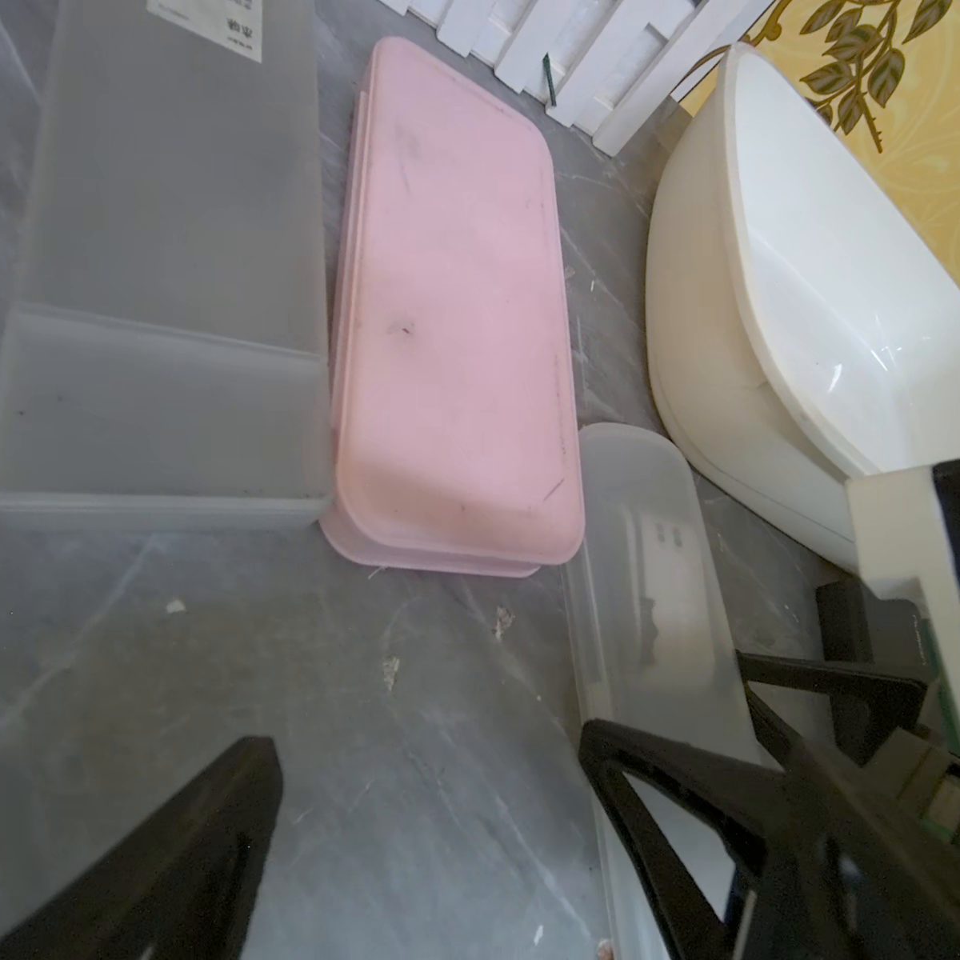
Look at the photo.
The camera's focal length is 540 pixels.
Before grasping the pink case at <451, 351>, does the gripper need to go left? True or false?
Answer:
True.
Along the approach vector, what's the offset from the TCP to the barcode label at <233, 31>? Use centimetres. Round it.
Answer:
16 cm.
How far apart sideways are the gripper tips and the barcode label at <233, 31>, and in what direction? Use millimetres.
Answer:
Left: 96 mm.
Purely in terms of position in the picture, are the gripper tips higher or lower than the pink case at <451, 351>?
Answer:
Lower.
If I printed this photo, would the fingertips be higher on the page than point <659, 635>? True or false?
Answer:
False.
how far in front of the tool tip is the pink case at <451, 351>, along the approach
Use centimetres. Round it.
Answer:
12 cm.
